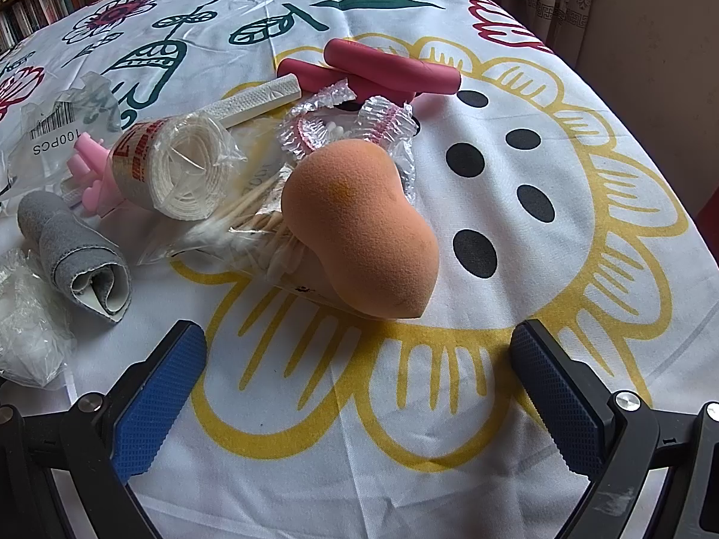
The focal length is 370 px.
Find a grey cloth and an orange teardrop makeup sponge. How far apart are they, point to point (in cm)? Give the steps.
Grey cloth: at (82, 264), depth ≈ 9.5 cm
Orange teardrop makeup sponge: at (346, 207), depth ≈ 9.9 cm
Offset in the image plane ≈ 8.8 cm
Depth offset = 9.9 - 9.5 = 0.4 cm
Distance = √(offset in the image plane² + depth offset²) = √(8.8² + 0.4²) = 8.8 cm
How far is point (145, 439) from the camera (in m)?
0.068
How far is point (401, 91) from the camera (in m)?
0.172
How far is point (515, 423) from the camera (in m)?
0.091
